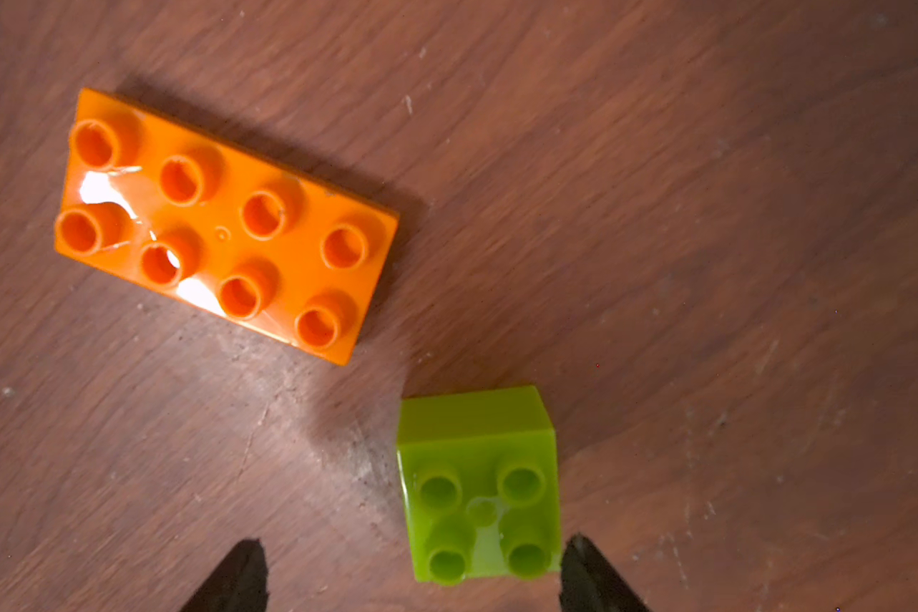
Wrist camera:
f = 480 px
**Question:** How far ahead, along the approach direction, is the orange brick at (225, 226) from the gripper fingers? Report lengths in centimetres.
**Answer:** approx. 3.1 centimetres

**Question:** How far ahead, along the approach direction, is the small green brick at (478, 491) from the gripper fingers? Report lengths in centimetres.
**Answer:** approx. 0.9 centimetres

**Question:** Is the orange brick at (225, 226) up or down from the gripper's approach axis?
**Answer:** up

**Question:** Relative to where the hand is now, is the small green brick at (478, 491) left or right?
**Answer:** right

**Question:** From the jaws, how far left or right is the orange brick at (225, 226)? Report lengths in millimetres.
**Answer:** left: 40 millimetres

